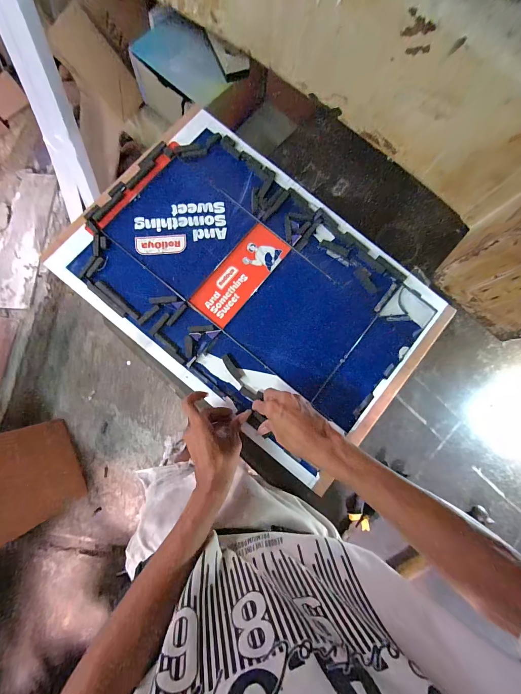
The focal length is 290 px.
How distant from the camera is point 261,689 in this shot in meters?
0.19

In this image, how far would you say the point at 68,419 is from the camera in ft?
3.94

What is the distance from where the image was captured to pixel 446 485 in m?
0.52

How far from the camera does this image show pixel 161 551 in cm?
31.7

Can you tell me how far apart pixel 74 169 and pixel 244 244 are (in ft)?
2.73

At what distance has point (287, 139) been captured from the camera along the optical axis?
1.911 ft

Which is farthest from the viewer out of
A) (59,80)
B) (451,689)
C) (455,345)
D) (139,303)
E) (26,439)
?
(26,439)

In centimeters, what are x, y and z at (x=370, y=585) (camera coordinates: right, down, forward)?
(12.0, 25.9, 31.2)

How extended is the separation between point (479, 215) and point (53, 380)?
1.44 m

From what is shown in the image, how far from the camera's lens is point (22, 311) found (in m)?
1.15

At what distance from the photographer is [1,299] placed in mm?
1138

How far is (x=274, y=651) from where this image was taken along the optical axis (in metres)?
0.21

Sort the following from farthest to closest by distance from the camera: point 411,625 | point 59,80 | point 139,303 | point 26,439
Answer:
point 26,439, point 59,80, point 139,303, point 411,625

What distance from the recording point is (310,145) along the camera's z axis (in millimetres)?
569

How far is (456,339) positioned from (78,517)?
147.4 cm

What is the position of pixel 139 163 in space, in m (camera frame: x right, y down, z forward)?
(-0.223, -0.339, 0.530)

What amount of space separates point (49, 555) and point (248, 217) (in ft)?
4.82

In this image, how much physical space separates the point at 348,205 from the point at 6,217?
1.41 meters

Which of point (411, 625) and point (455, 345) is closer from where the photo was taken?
point (411, 625)

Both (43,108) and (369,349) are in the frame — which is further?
(43,108)

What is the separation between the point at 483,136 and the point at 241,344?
1.313 feet

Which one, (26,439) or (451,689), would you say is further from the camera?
(26,439)

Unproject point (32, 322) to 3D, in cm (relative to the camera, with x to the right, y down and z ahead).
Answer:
(-92.2, -10.0, 116.2)
